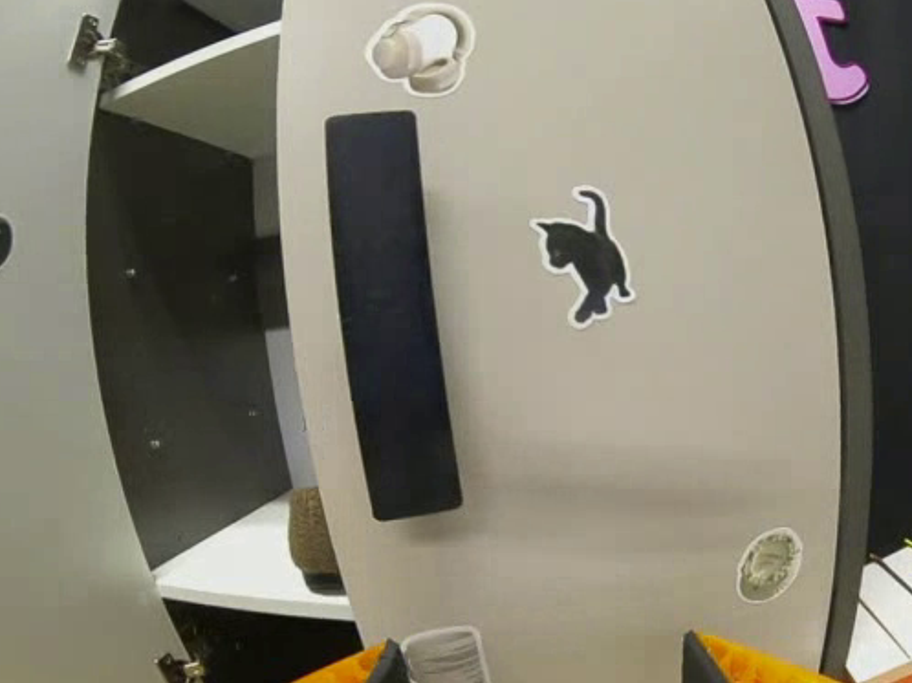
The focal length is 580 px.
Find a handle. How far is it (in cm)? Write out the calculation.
Pixel: (359, 130)
Edges: (341, 321), (434, 309)
Span in the image = sqrt((434 - 341)^2 + (321 - 309)^2) = 94 px
Actual span: about 3.4 cm
Distance = focal length * actual span / span in the image = 580 * 3.4 / 94 = 21.0 cm
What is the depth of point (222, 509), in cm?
52.1
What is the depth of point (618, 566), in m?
0.26
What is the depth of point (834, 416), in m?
0.27
